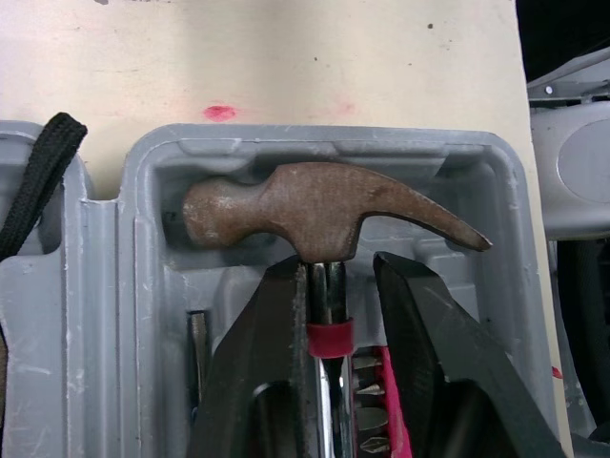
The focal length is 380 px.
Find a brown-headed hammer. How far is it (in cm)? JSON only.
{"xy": [325, 205], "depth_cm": 9.1}
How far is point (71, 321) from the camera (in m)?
0.085
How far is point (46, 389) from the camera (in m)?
0.083
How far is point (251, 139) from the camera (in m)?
0.099
